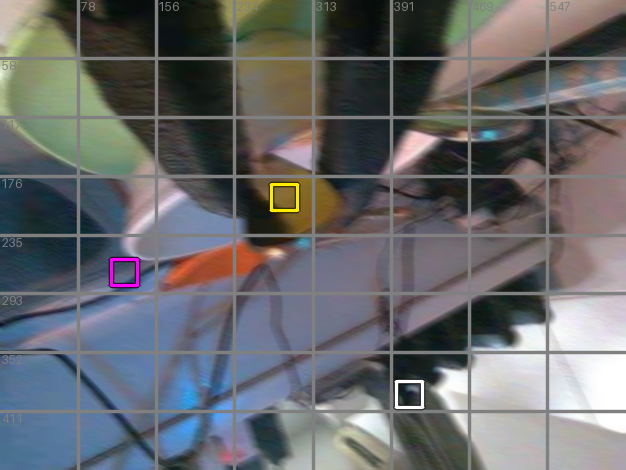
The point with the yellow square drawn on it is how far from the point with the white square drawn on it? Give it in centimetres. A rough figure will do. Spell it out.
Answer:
sixty-five centimetres
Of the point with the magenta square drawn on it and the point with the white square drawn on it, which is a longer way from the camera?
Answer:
the point with the white square drawn on it
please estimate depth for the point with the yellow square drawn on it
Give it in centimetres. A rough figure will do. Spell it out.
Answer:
ten centimetres
